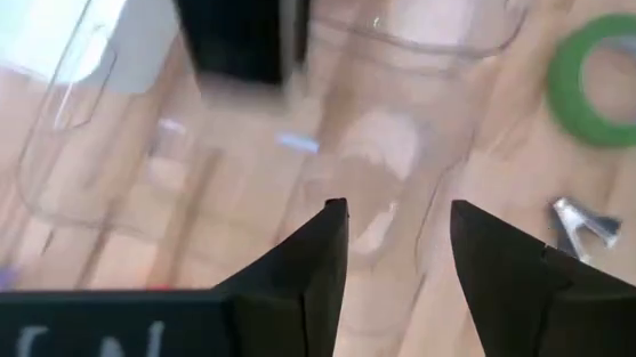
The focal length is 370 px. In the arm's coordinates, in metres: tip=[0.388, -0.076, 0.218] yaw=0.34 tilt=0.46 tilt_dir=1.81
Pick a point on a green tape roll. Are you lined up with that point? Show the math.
Green tape roll: pixel (625, 31)
Going straight down, the gripper lands at: (368, 205)
Gap right in the picture ~ 0.231 m
Gap up in the picture ~ 0.154 m
Picture right, in the arm's axes = (cos(yaw), sin(yaw)) = (cos(0.34), sin(0.34)) = (0.943, 0.333)
Picture up, in the arm's axes = (-sin(yaw), cos(yaw)) = (-0.333, 0.943)
Move = gap right * picture right + gap up * picture up = 0.231 * (0.943, 0.333) + 0.154 * (-0.333, 0.943) = (0.167, 0.222) m
Target = tip + move = (0.388, -0.076) + (0.167, 0.222) = (0.555, 0.146) m
Distance to move = sqrt(0.167**2 + 0.222**2) = 0.278 m
Lined up (within 0.02 m)? 0.278 >= 0.02, so no
